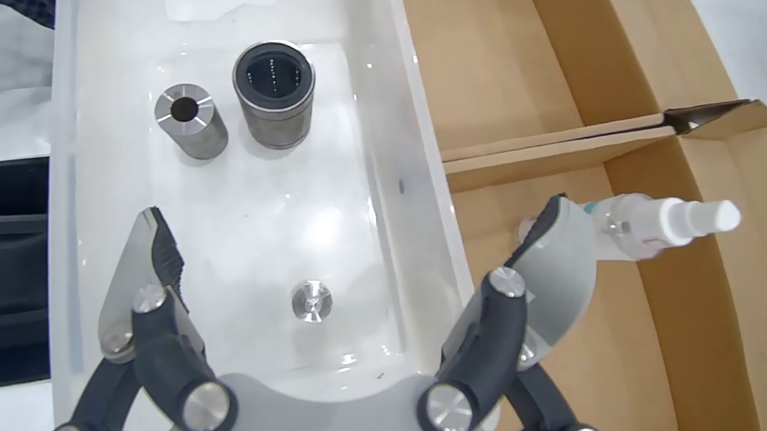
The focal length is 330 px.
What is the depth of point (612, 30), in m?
0.263
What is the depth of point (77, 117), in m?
0.166
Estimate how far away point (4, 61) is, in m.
0.806
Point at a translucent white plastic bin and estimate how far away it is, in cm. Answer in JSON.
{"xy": [355, 210], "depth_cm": 26.4}
